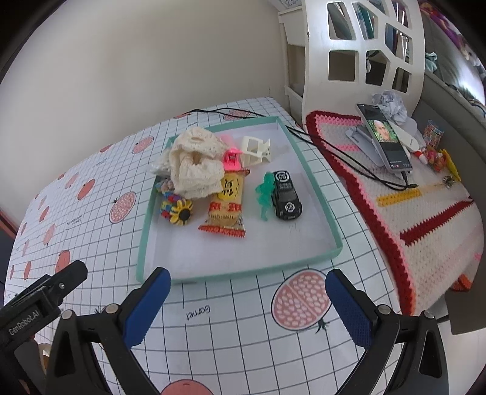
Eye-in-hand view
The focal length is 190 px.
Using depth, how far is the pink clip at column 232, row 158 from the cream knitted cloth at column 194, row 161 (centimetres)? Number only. 5.6
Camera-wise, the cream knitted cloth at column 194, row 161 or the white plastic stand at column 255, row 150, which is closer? cream knitted cloth
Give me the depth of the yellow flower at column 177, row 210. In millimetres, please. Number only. 224
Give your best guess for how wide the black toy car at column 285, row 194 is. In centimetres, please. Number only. 3.2
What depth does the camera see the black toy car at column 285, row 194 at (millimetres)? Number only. 221
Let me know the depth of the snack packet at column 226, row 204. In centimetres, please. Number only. 22.5
